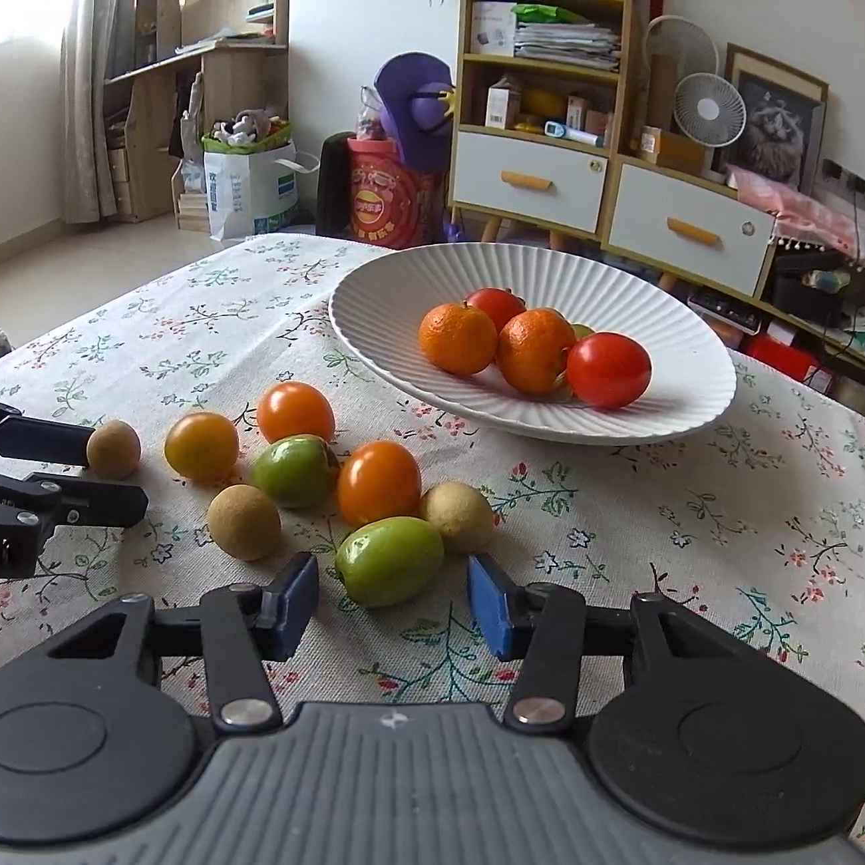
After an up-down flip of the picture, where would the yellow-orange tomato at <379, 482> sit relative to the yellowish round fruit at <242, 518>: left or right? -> Right.
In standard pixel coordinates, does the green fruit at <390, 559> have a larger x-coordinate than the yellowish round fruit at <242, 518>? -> Yes.
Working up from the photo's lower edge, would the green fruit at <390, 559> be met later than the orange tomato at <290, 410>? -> No.
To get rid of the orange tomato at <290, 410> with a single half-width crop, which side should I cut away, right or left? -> Left.
